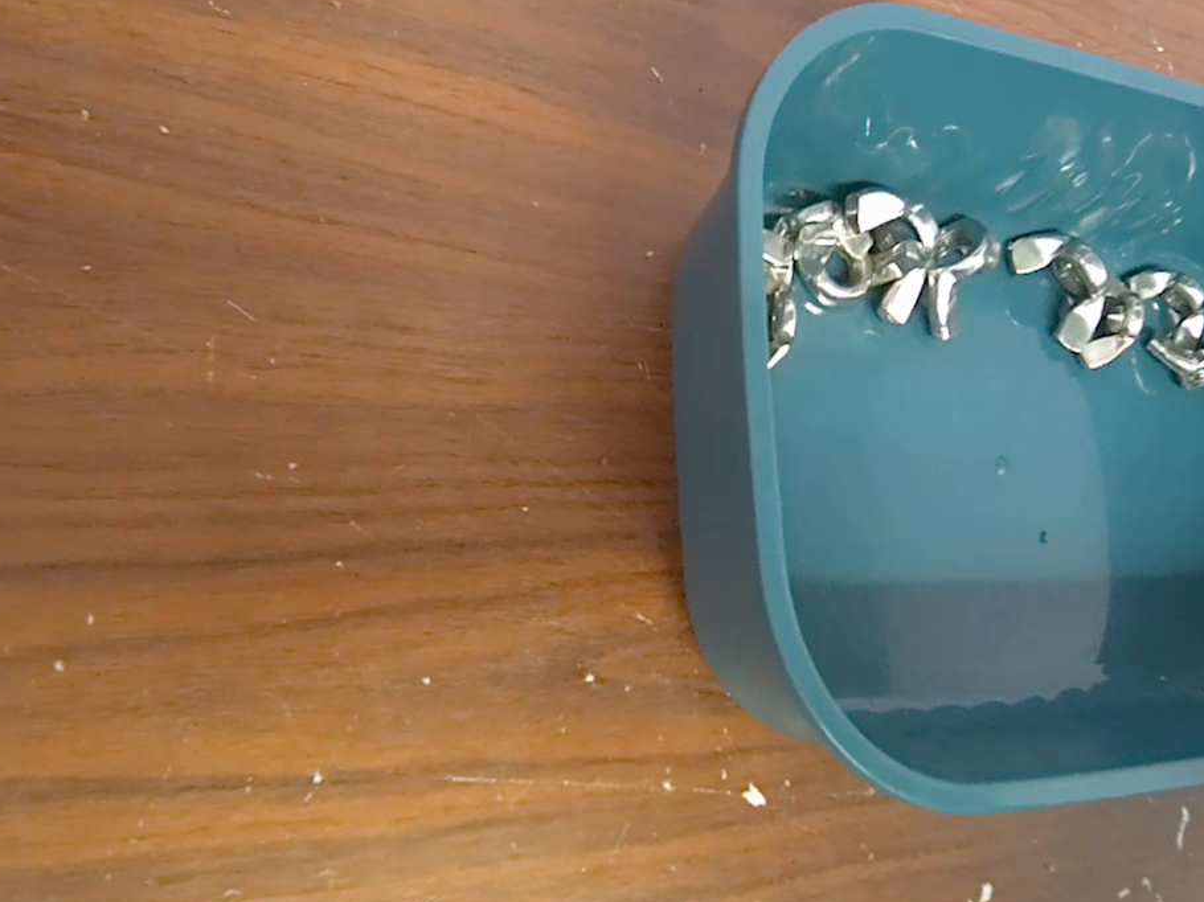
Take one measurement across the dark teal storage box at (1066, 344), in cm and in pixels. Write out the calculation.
Actual size ≈ 16.5 cm
Edges: (1035, 41), (1113, 795)
Apparent size = sqrt((1113 - 1035)^2 + (795 - 41)^2) = 758 px
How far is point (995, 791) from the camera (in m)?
0.18
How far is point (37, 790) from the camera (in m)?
0.17
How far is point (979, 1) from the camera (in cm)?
30.9
